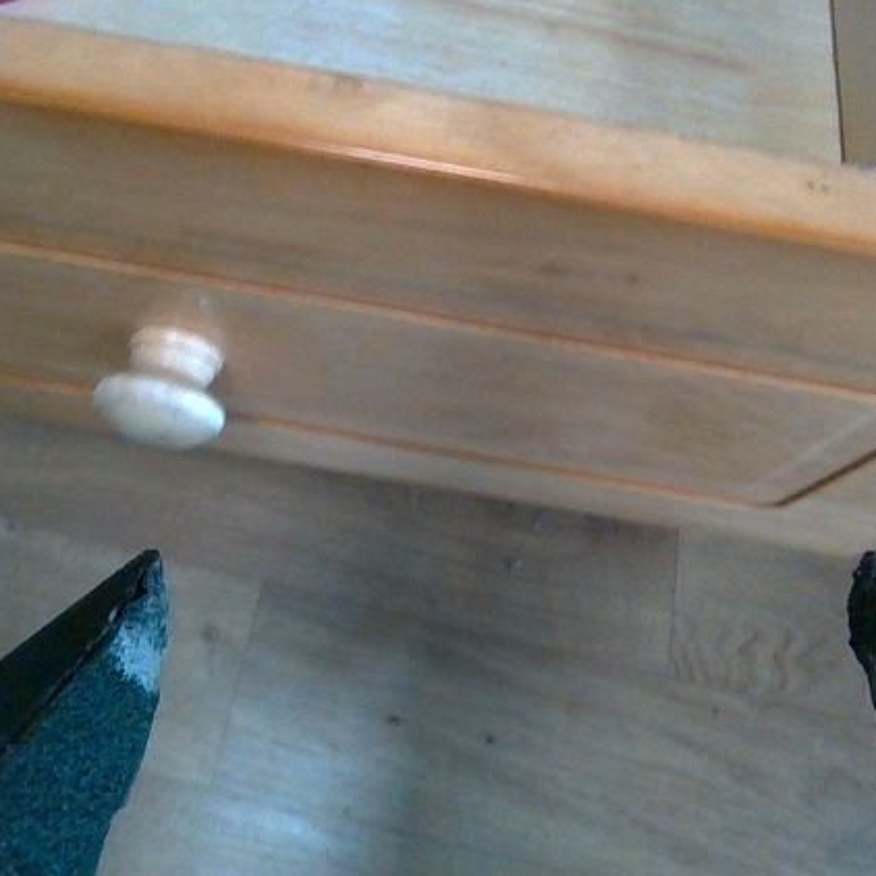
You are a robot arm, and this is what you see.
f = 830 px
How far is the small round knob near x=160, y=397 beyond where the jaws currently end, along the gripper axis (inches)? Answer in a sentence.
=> The gripper's remaining advance to be level with the small round knob near x=160, y=397 is 2.2 inches.
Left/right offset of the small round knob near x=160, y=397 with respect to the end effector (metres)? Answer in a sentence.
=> The lateral offset of the small round knob near x=160, y=397 from the gripper fingertips is 0.058 metres to the left.
